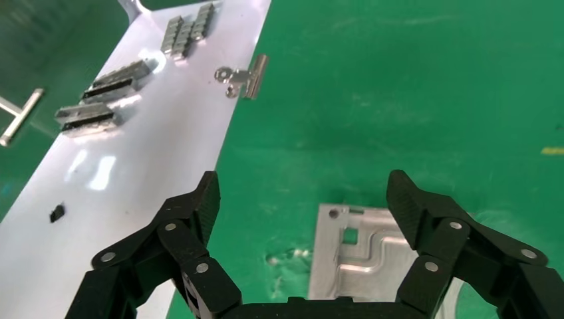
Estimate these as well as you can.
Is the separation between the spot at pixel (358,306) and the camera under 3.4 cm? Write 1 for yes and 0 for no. 0
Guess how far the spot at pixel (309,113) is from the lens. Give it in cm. 29.7 cm
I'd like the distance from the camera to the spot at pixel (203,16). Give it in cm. 60.0 cm
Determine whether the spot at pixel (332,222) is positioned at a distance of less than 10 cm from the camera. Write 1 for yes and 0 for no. 0
